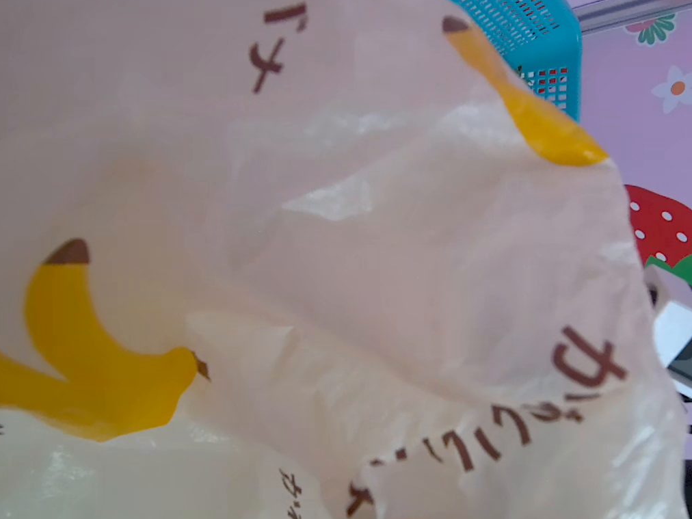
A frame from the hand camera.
distance from camera to the surface at (249, 7) in centimetres? Roughly is fine. Reply in plain English.
That's 8 cm.
Check whether the distance from the camera to the surface at (327, 117) exceeds 10 cm.
Nope.
Are the camera and the surface at (639, 51) separated by more than 40 cm?
Yep.
Find the distance between the surface at (614, 194) and the camera. [centimetres] Roughly is fine. Reply in plain English.
Roughly 7 cm.
Measure how far the surface at (526, 148) and the surface at (352, 124) are from each other. [centimetres] Roughly is fine. Reply in plain English.
Somewhere around 3 cm.
Estimate how far from the lens the surface at (352, 124) is. [centimetres] Roughly is fine. Reply in plain English.
7 cm.
What is the distance between the camera and the surface at (526, 148) in centimetres? Roughly is fine. Reply in plain English.
7 cm.
